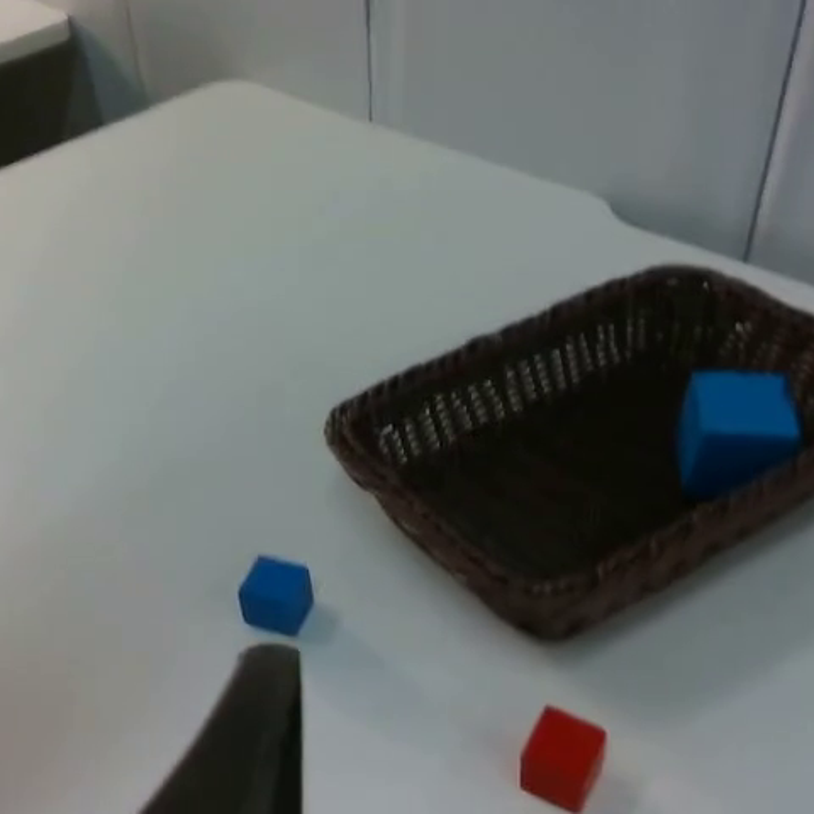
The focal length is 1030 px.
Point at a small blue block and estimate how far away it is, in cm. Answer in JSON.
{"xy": [275, 596], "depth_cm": 52.7}
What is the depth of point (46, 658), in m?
0.543
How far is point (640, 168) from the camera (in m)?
0.850
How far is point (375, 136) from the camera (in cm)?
102.5
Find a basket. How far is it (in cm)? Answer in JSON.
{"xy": [448, 458], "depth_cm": 61.8}
